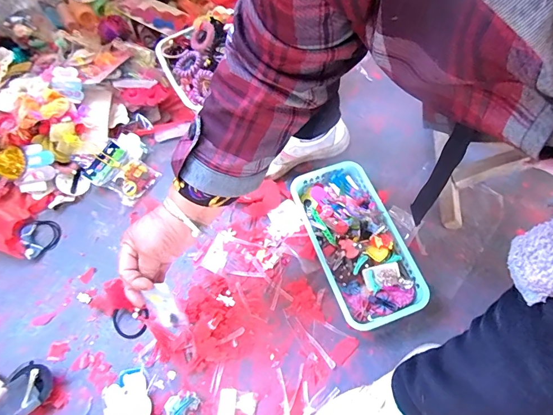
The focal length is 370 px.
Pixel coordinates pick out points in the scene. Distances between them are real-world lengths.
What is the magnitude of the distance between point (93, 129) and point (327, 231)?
457 millimetres

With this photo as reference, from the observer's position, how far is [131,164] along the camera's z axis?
70.0 centimetres

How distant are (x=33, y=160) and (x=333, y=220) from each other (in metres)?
0.516

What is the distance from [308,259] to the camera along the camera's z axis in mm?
592

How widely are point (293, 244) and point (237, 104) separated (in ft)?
0.997

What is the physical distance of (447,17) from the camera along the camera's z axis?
0.170 meters

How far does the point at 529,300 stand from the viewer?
0.199 meters

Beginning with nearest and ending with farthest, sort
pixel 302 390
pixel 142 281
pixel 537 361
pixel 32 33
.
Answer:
pixel 537 361 → pixel 142 281 → pixel 302 390 → pixel 32 33

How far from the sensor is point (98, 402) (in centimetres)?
52.5

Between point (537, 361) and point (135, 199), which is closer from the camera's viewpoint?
point (537, 361)

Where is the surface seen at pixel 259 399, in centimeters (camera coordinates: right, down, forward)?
(-2.3, 26.4, 51.6)

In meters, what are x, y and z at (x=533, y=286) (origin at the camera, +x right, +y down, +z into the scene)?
(0.141, 0.043, 0.196)

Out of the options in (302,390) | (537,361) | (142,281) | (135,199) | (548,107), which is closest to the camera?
(548,107)

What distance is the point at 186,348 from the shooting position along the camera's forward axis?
1.801 feet

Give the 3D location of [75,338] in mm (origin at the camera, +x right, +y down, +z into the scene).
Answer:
(-295, 194, 569)

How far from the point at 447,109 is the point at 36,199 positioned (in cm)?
68.2

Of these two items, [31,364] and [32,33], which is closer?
[31,364]

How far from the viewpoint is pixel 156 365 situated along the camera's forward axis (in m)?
0.542

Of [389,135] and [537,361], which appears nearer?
[537,361]

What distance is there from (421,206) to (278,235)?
260mm

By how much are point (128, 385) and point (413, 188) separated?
55.2cm

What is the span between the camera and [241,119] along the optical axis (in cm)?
37.8

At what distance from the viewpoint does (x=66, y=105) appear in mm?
661
